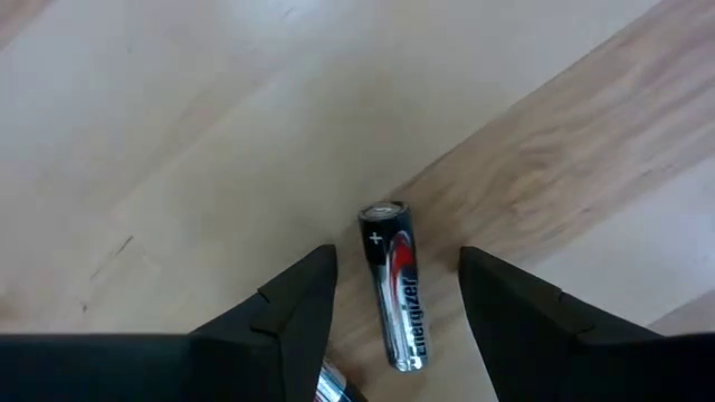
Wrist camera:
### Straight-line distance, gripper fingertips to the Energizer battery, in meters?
0.015m.

